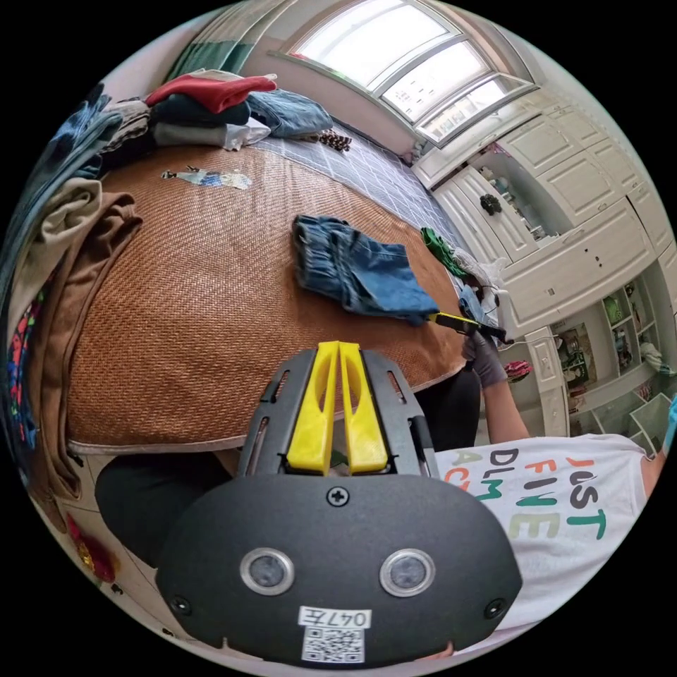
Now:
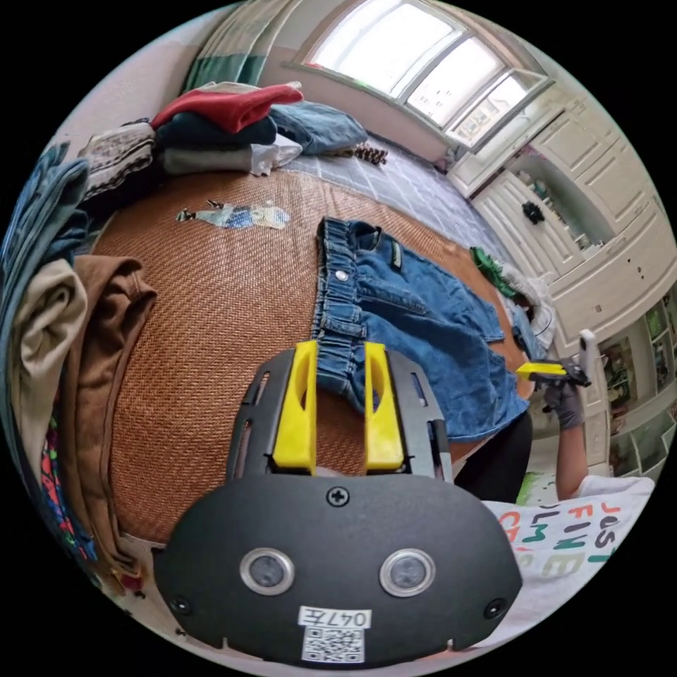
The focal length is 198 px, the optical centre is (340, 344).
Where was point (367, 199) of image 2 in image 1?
[323, 176]
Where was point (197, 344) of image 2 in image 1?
[169, 253]
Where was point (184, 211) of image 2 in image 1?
[167, 171]
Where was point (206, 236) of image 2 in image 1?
[184, 189]
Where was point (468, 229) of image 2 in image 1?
[424, 215]
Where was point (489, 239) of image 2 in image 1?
[444, 227]
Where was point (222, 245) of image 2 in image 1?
[196, 196]
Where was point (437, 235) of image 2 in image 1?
[388, 213]
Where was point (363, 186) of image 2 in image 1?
[322, 166]
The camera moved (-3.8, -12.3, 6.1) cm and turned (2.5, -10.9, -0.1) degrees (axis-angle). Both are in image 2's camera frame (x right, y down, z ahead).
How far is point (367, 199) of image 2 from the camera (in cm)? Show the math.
Same point in image 1: (323, 176)
Lens distortion: too large to triangulate
Depth by eye ≈ 56.9 cm
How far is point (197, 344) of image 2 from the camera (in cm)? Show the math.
Same point in image 1: (169, 253)
Lens distortion: too large to triangulate
Depth by eye ≈ 19.9 cm
